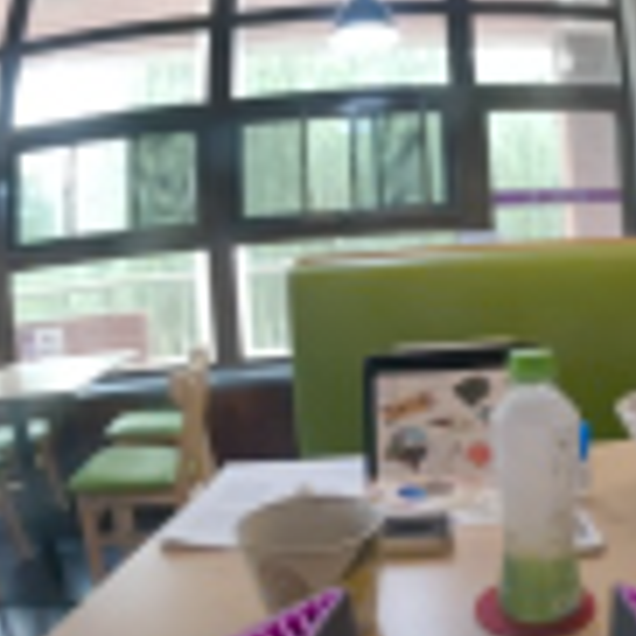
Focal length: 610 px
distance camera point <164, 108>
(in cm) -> 323.3 cm
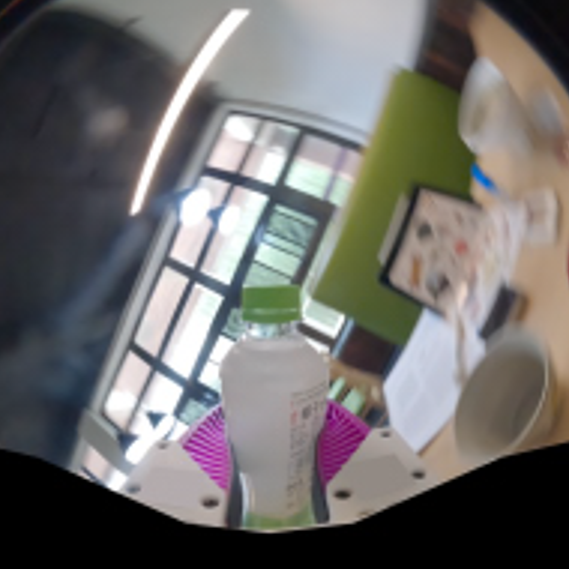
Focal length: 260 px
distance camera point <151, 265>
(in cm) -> 320.6 cm
